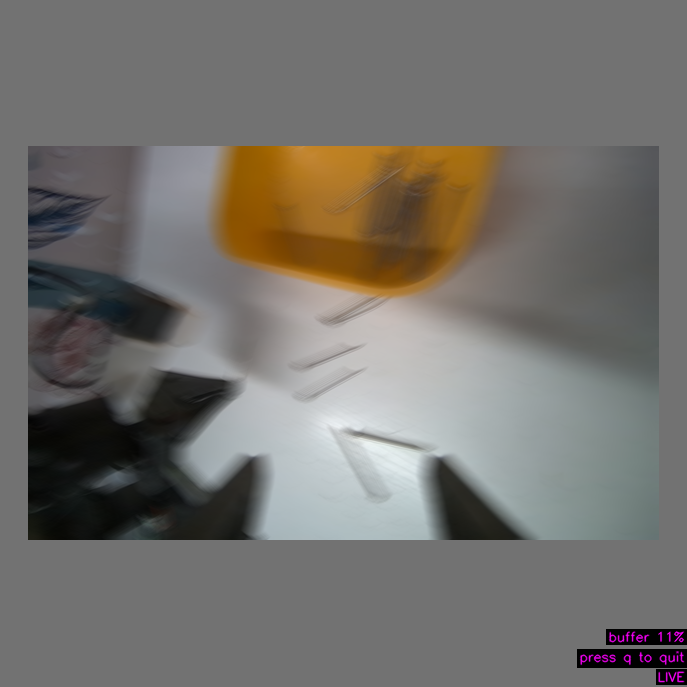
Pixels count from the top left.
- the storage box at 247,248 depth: 25 cm
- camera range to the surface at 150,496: 37 cm
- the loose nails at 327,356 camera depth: 25 cm
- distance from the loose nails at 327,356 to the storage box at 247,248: 14 cm
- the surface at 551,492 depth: 16 cm
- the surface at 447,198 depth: 19 cm
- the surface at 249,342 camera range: 30 cm
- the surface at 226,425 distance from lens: 32 cm
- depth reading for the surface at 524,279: 17 cm
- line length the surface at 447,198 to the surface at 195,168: 40 cm
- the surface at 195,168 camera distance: 36 cm
